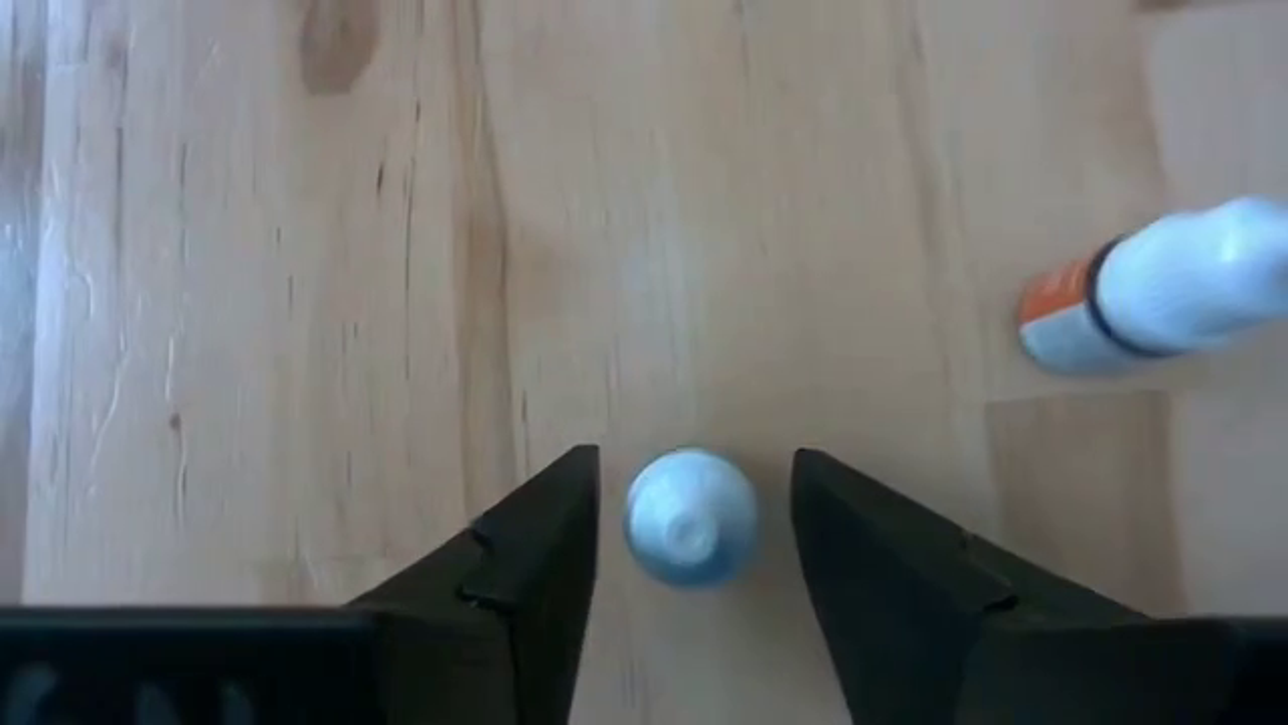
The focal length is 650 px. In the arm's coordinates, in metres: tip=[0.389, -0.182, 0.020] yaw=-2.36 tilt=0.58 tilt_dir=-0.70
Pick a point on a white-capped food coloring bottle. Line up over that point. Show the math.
White-capped food coloring bottle: pixel (691, 512)
Spot straight below the gripper: (709, 482)
Gap right in the picture ≈ -0.004 m
Gap up in the picture ≈ -0.005 m
Picture right, in the arm's axes = (cos(yaw), sin(yaw)) = (cos(-2.36), sin(-2.36)) = (-0.710, -0.704)
Picture up, in the arm's axes = (-sin(yaw), cos(yaw)) = (0.704, -0.710)
Move = gap right × picture right + gap up × picture up = -0.004 × (-0.710, -0.704) + (-0.005) × (0.704, -0.710) = (-0.001, 0.006) m
New position = tip + move = (0.389, -0.182) + (-0.001, 0.006) = (0.388, -0.176) m
Distance to move = √((-0.001)² + 0.006²) = 0.006 m
Lined up already (within 0.02 m)? 0.006 < 0.02, so yes
